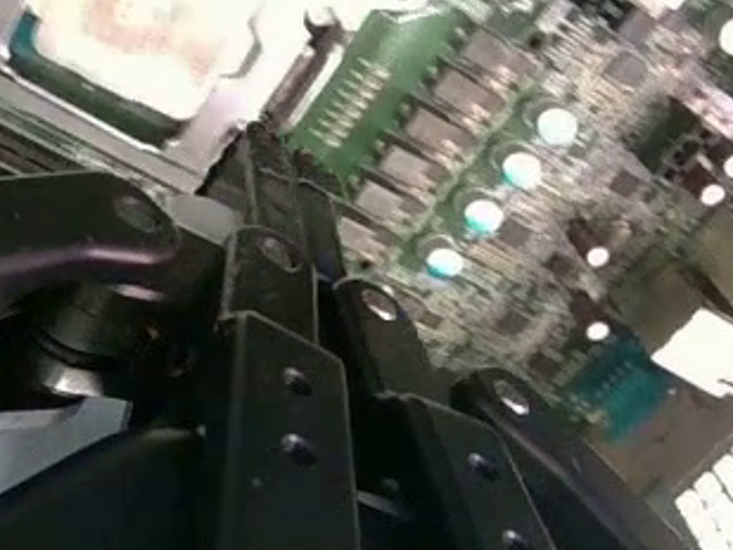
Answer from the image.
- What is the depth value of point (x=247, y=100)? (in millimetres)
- 203 millimetres
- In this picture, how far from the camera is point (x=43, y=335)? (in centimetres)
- 10 centimetres
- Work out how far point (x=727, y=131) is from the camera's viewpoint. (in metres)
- 0.23 metres
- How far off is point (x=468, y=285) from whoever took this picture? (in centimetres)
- 24 centimetres
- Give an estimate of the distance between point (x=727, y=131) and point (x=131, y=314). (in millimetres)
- 170 millimetres
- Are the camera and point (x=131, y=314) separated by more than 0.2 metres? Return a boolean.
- false
